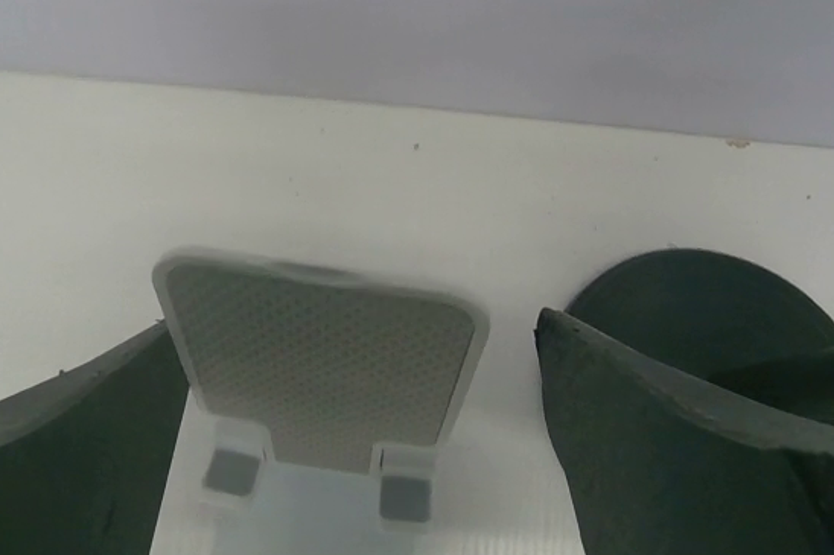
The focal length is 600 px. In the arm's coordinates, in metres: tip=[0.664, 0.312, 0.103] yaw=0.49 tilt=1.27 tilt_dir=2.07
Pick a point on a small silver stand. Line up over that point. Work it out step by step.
Small silver stand: at (323, 371)
Going straight down, the gripper lands at: (369, 379)
Error right in the picture ≈ -0.008 m
Error up in the picture ≈ -0.014 m
Picture right, in the arm's axes = (cos(yaw), sin(yaw)) = (cos(0.49), sin(0.49)) = (0.882, 0.471)
Picture up, in the arm's axes = (-sin(yaw), cos(yaw)) = (-0.471, 0.882)
Move = error right × picture right + error up × picture up = -0.008 × (0.882, 0.471) + (-0.014) × (-0.471, 0.882) = (0.000, -0.016) m
New position = tip + move = (0.664, 0.312) + (0.000, -0.016) = (0.664, 0.296) m
Distance to move = √(0.000² + (-0.016)²) = 0.016 m
Lined up already (within 0.02 m)? 0.016 < 0.02, so yes
